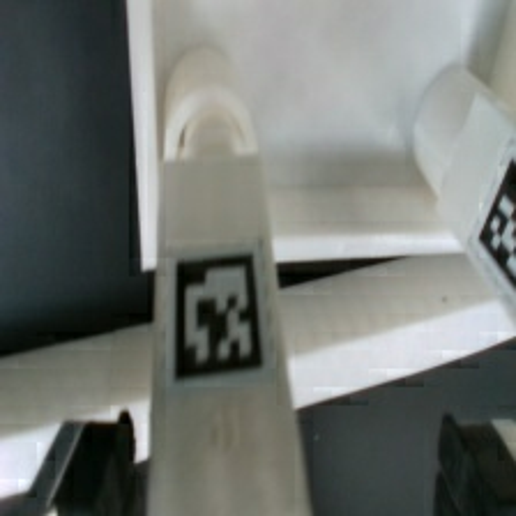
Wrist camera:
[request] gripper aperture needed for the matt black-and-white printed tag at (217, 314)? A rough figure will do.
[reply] 0.02 metres
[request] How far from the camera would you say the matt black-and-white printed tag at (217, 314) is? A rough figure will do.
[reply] 0.09 metres
